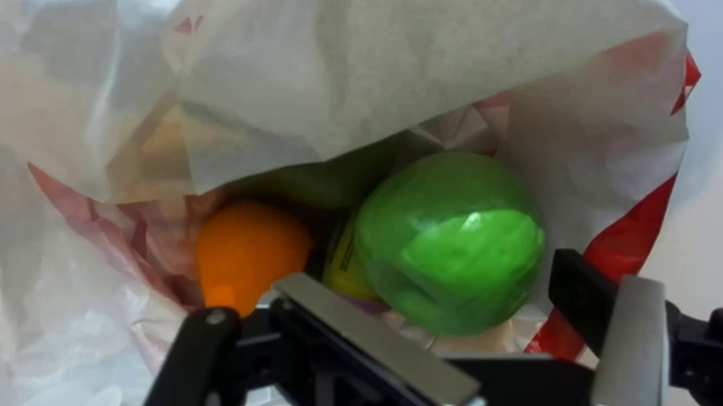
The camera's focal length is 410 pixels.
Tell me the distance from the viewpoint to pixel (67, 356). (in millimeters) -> 231 millimeters
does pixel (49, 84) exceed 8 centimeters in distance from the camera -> yes
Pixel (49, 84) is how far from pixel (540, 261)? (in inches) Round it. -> 7 inches
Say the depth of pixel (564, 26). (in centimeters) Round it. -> 11 centimeters
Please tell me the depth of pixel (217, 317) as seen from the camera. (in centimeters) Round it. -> 10 centimeters
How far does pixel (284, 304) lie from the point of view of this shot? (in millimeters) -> 113 millimeters
